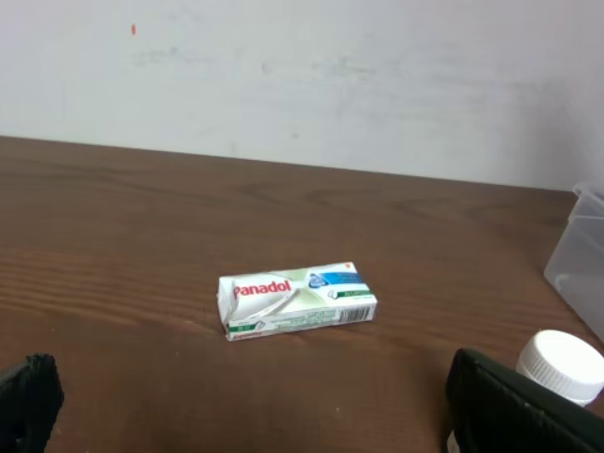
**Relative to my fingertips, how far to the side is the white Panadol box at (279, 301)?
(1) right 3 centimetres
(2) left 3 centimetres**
1

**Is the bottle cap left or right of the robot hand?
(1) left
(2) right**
2

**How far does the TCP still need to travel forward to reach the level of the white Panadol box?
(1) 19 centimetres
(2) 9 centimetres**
1

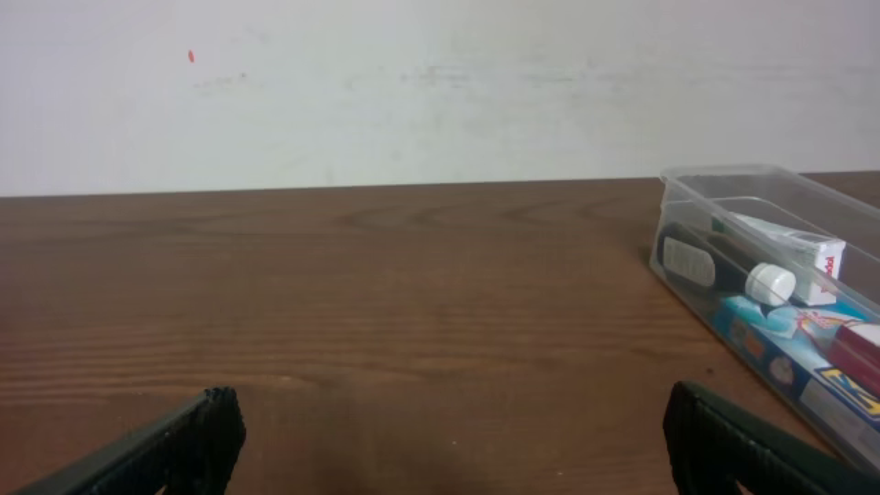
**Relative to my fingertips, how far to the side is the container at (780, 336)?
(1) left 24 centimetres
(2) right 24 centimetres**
2

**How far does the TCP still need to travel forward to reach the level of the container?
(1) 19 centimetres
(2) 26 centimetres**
1

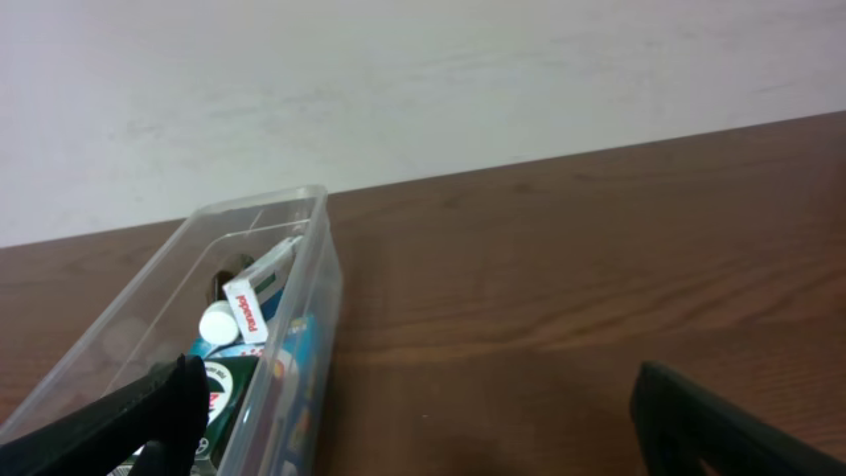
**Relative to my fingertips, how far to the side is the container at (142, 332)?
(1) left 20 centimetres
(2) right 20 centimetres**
1

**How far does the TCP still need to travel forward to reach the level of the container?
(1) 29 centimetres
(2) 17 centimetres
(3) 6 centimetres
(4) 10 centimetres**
2

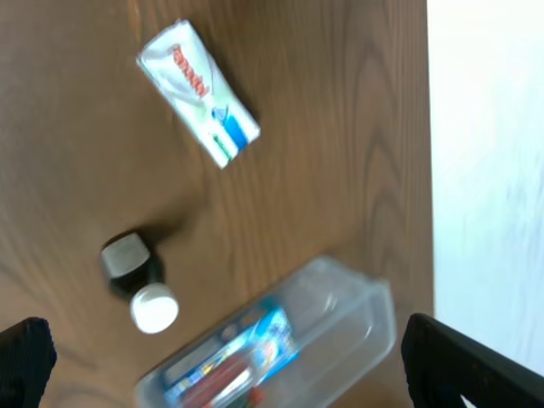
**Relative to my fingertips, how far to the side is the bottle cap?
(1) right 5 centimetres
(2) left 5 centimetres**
2

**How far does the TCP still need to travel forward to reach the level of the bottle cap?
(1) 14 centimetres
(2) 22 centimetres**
1

